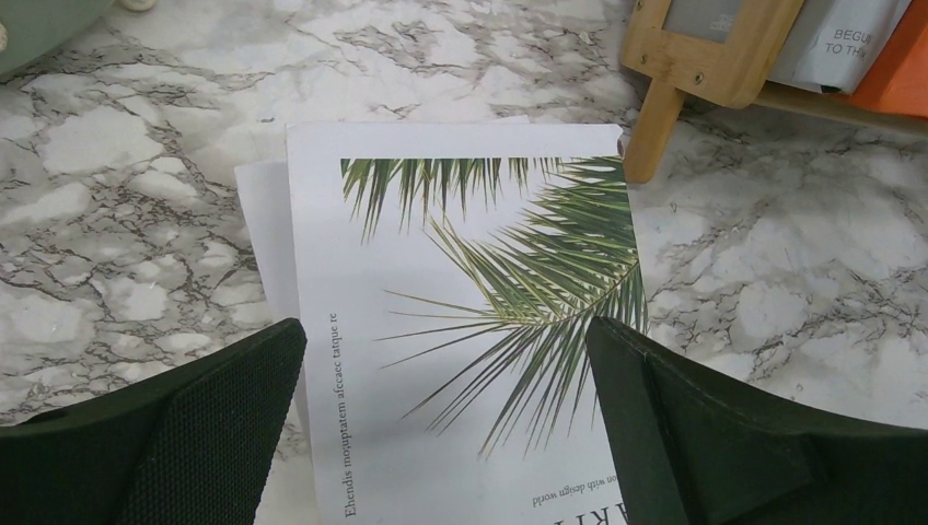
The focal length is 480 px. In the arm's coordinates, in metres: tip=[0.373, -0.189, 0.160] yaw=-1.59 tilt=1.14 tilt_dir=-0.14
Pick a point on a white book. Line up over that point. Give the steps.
White book: at (510, 268)
Going straight down, the gripper lands at: (414, 345)
Offset right in the picture ~ 0.046 m
Offset up in the picture ~ 0.038 m
Picture right, in the arm's axes = (cos(yaw), sin(yaw)) = (cos(-1.59), sin(-1.59)) = (-0.019, -1.000)
Picture up, in the arm's axes = (-sin(yaw), cos(yaw)) = (1.000, -0.019)
Move = offset right * picture right + offset up * picture up = 0.046 * (-0.019, -1.000) + 0.038 * (1.000, -0.019) = (0.037, -0.047) m
Target = tip + move = (0.373, -0.189) + (0.037, -0.047) = (0.410, -0.236) m
Distance to move = sqrt(0.037**2 + (-0.047)**2) = 0.060 m
Already lined up (within 0.02 m)? 0.060 >= 0.02, so no
